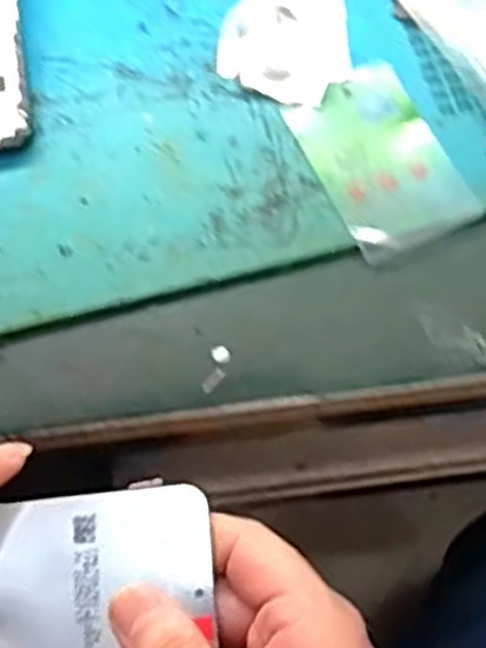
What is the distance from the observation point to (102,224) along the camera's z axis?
0.348m

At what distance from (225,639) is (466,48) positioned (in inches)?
10.39

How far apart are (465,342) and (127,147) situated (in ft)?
0.531

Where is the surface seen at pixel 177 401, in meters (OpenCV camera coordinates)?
(-0.024, 0.029, 0.319)

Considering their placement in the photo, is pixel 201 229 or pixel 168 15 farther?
pixel 168 15

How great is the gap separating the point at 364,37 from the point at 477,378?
16.4 cm

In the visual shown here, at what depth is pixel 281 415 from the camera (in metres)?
0.322

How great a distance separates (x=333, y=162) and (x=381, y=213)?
0.031 meters

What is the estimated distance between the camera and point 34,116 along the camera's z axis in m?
0.367

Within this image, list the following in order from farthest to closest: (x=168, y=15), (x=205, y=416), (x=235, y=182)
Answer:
(x=168, y=15) > (x=235, y=182) > (x=205, y=416)

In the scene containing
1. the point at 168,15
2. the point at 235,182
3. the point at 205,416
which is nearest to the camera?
the point at 205,416

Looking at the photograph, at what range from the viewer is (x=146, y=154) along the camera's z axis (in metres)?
0.361

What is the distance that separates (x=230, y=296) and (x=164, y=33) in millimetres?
133

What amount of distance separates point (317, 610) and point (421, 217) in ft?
0.530

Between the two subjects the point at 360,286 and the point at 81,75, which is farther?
the point at 81,75

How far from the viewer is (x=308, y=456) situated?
45.4 cm

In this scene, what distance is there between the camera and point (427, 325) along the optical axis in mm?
321

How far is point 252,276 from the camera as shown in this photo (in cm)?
33.7

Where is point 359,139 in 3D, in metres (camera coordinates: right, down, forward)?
(0.050, -0.078, 0.358)

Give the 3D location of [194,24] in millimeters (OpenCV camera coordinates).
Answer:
(-21, -136, 388)

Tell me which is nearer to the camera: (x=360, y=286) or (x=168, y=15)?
(x=360, y=286)

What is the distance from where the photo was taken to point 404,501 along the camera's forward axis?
102.2 cm

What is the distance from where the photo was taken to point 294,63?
37.2 cm
